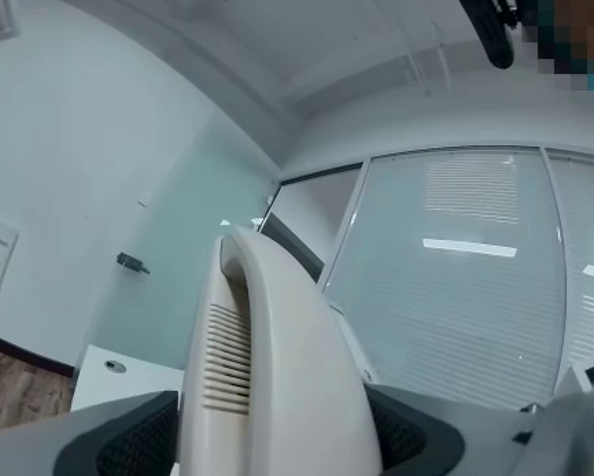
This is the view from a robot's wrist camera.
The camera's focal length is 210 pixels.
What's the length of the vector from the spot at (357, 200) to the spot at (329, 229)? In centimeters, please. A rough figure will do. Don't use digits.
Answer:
One hundred fifty-five centimetres
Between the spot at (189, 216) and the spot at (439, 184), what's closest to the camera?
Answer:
The spot at (439, 184)
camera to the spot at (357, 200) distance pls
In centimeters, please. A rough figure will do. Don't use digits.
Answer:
One hundred thirty-three centimetres
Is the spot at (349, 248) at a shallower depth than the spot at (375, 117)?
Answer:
Yes
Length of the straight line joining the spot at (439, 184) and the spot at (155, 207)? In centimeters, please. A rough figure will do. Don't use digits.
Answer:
One hundred seventy-five centimetres
